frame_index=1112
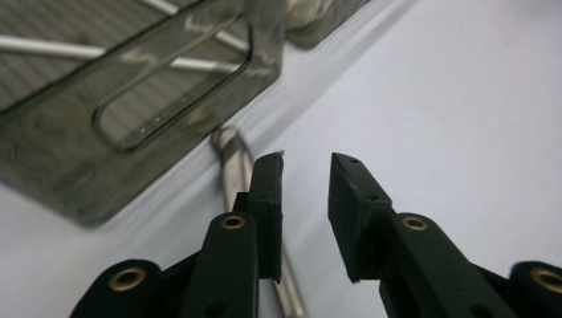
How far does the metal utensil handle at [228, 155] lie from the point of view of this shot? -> 165 millimeters or so.
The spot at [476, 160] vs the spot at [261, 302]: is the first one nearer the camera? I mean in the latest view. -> Nope
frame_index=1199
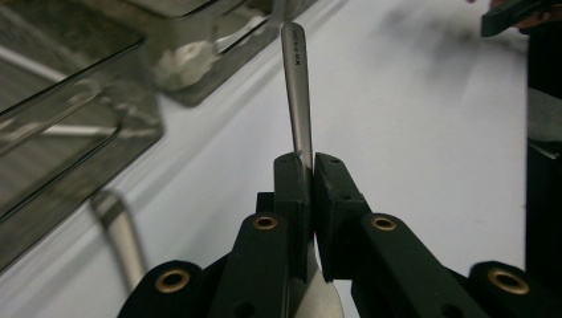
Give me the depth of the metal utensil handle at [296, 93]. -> Looks like 114 millimeters.
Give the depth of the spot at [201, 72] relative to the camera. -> That's 224 millimeters.
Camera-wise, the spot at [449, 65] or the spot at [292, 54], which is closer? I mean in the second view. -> Going with the spot at [292, 54].
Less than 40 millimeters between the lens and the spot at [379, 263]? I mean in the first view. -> Nope
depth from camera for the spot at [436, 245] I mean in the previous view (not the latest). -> 62 millimeters, roughly.
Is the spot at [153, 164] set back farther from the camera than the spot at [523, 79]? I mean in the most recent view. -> Nope
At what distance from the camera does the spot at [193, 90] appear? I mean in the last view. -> 227 millimeters or so.
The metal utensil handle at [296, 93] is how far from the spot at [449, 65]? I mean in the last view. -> It comes to 288 millimeters.
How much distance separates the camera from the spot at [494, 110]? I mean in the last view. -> Somewhere near 284 millimeters.
